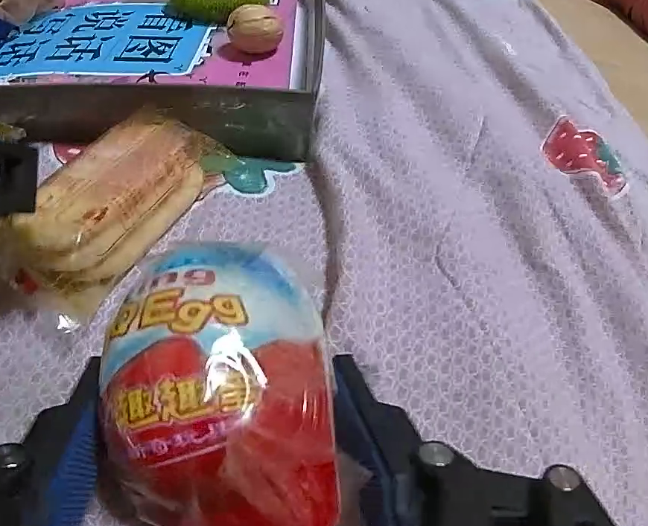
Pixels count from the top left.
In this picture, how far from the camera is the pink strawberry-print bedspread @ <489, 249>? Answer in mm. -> 178
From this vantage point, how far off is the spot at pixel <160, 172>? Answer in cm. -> 15.3
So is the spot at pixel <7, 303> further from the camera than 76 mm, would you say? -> Yes.
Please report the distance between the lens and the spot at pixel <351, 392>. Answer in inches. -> 3.9
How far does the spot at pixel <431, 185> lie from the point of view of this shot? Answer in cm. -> 19.8
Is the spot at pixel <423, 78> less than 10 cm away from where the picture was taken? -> No.
